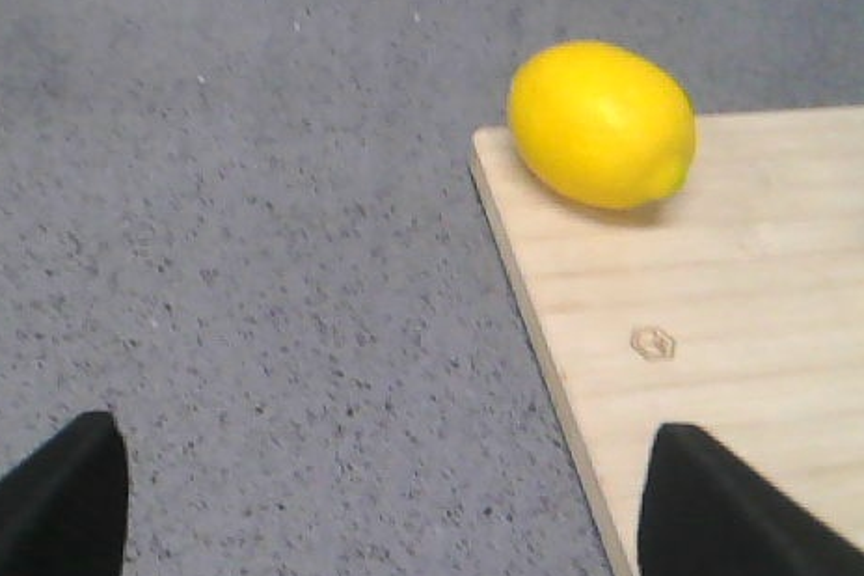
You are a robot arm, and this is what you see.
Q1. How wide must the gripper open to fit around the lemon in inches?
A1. 2.9

